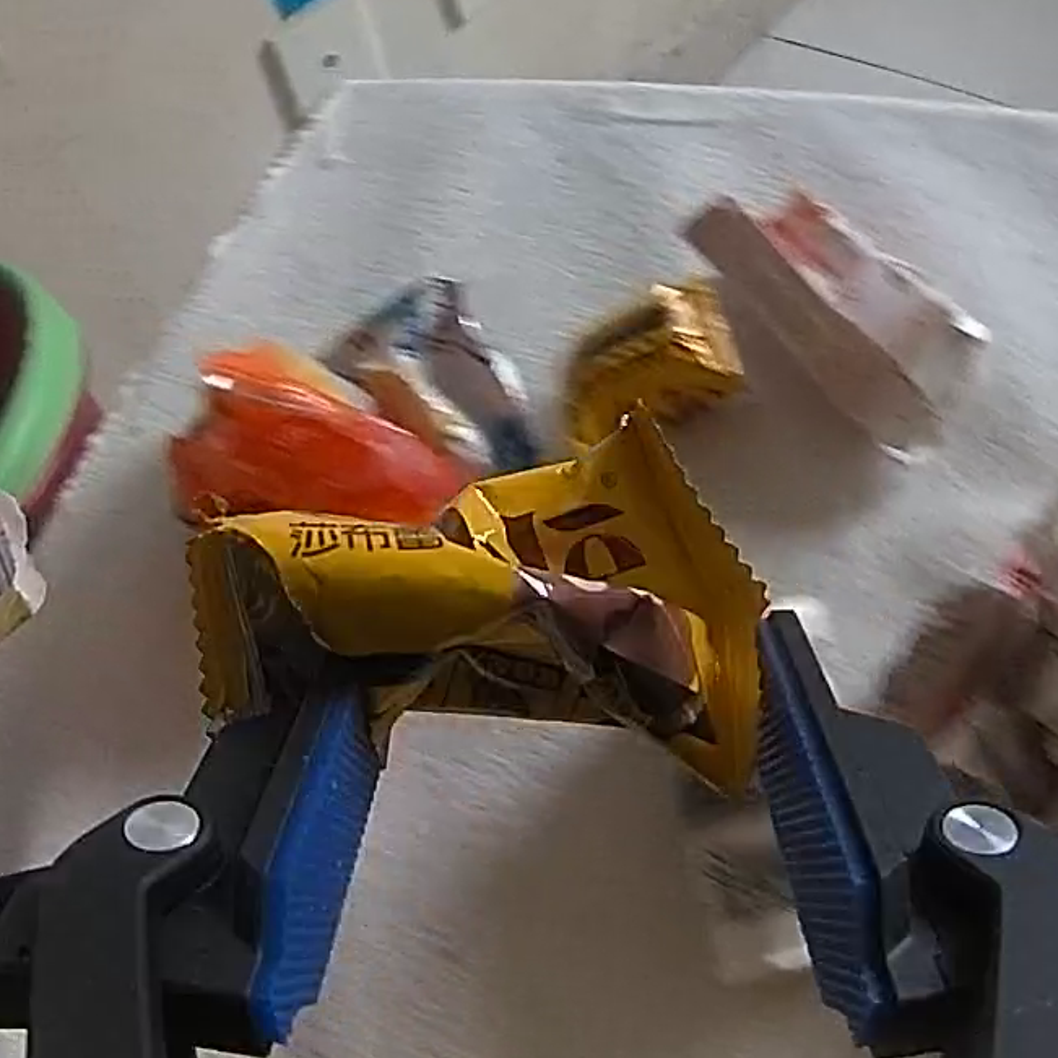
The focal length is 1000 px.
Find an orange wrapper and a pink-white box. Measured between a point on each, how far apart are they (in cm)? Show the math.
Orange wrapper: pixel (304, 455), depth ≈ 27.0 cm
Pink-white box: pixel (841, 309), depth ≈ 29.3 cm
Offset across the image ≈ 16.1 cm
Depth offset = 29.3 - 27.0 = 2.3 cm
Distance = sqrt(offset across the image^2 + depth offset^2) = sqrt(16.1^2 + 2.3^2) = 16.3 cm
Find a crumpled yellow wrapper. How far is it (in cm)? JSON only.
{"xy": [499, 602], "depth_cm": 10.2}
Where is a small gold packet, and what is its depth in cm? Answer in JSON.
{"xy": [662, 358], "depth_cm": 29.4}
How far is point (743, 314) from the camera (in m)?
0.34
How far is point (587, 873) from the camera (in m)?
0.24
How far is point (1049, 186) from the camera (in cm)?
35.5
